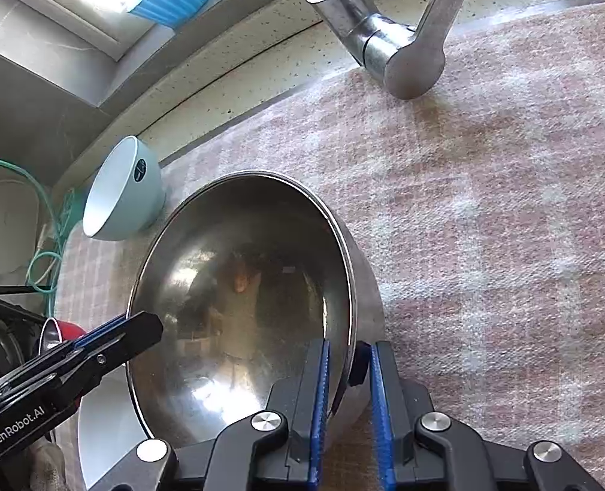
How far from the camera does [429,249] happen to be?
18.6cm

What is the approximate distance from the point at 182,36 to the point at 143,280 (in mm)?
342

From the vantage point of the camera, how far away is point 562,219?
147 mm

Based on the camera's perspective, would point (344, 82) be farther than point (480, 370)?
Yes

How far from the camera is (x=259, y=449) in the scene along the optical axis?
71mm

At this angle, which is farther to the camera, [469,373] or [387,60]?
[387,60]

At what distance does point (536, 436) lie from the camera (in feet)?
0.42

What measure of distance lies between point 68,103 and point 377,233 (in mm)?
552

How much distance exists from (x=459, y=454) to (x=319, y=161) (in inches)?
8.34

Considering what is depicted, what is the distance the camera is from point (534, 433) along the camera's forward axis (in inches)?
5.10

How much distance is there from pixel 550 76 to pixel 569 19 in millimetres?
58

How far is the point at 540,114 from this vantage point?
0.544 ft

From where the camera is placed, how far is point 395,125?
0.22 m

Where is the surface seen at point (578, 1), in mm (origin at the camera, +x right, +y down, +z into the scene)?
(213, -202, 185)

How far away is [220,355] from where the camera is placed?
19.5cm

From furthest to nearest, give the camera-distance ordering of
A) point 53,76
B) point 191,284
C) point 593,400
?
point 53,76 → point 191,284 → point 593,400

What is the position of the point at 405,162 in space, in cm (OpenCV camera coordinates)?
(6.0, -5.0, 20.9)

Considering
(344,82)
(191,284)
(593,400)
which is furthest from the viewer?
(344,82)

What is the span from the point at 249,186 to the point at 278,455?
130 mm

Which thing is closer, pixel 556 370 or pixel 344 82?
pixel 556 370

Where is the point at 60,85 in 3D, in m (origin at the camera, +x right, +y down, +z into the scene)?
(-0.382, -0.247, 0.444)

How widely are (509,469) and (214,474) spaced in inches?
2.48

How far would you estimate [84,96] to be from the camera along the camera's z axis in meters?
0.48
